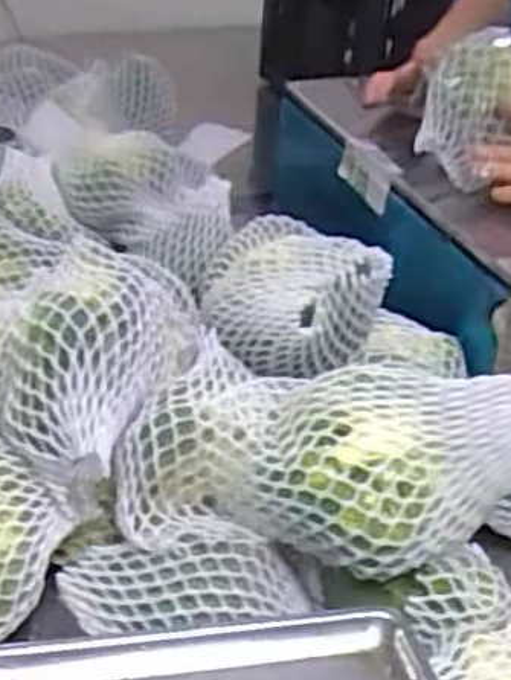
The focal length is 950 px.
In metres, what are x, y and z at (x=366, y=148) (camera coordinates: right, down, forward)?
(0.107, -0.184, 0.968)

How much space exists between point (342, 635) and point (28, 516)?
0.22 metres

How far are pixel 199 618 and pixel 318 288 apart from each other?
0.22 metres

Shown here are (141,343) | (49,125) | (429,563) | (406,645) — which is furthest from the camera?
(49,125)

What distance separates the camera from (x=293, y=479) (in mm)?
554

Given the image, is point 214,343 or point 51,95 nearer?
point 214,343

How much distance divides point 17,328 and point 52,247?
299 millimetres

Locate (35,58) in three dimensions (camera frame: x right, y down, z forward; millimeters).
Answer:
(-290, -368, 1277)

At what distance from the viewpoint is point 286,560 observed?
0.60 metres

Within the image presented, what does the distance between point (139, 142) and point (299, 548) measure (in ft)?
1.98

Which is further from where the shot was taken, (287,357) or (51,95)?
(51,95)

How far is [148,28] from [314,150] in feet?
2.91

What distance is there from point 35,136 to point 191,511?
67.9cm

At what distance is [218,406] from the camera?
58.6 centimetres

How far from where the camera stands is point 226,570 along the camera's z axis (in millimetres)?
558

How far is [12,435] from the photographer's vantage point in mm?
609

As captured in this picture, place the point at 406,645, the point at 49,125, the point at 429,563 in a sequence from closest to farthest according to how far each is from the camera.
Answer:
the point at 406,645 → the point at 429,563 → the point at 49,125

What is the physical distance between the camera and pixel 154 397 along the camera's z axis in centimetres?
63.1

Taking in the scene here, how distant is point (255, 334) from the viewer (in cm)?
63.3

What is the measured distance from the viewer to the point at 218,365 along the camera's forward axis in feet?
2.11

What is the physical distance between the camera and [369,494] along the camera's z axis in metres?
0.55

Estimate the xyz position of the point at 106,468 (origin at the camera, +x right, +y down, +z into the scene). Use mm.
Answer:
(-90, 78, 567)

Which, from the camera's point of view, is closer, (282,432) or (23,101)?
(282,432)
